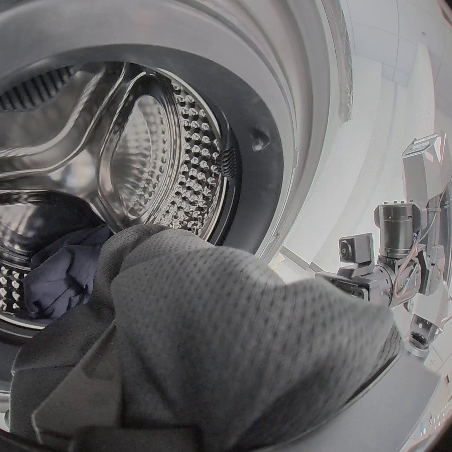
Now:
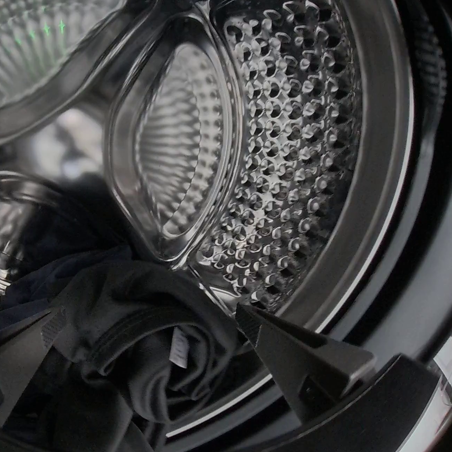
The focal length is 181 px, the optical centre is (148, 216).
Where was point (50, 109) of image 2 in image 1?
[63, 151]
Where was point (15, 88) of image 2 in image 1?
[38, 135]
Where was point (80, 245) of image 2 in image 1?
[77, 225]
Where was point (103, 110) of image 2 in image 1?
[93, 149]
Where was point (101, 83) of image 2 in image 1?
[91, 133]
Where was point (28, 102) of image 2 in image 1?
[49, 146]
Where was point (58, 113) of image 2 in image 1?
[68, 152]
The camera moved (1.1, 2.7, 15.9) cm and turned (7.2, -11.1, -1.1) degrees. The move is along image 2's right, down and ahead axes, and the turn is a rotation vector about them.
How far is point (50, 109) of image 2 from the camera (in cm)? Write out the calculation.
In image 1: (63, 151)
Lens distortion: too large to triangulate
Depth ≈ 14.1 cm
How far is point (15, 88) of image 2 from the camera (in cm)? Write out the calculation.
In image 1: (38, 135)
Lens distortion: too large to triangulate
Depth ≈ 12.8 cm
